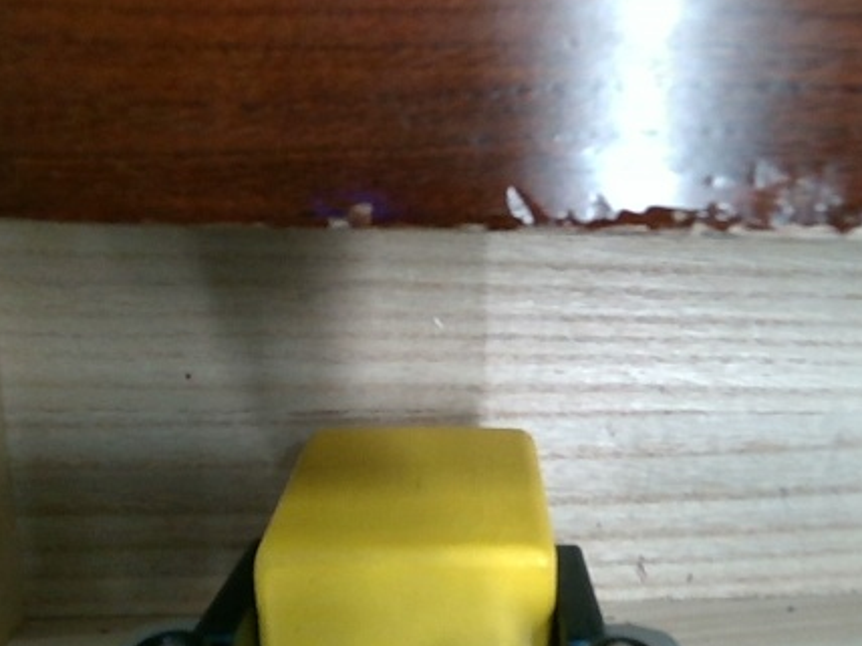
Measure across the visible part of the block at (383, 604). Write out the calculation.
Real span ≈ 4.9 cm
Edges: (256, 604), (554, 604)
Span in the image = 554 − 256 = 298 px
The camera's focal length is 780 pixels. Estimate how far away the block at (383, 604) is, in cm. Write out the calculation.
Depth = focal length × real span / span in the image = 780 × 4.9 / 298 = 12.8 cm
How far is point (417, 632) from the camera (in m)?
0.13
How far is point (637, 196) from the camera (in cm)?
10.5
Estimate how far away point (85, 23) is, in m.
0.10
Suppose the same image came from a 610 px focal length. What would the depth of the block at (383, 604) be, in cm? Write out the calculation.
Depth = focal length × real span / span in the image = 610 × 4.9 / 298 = 10.0 cm
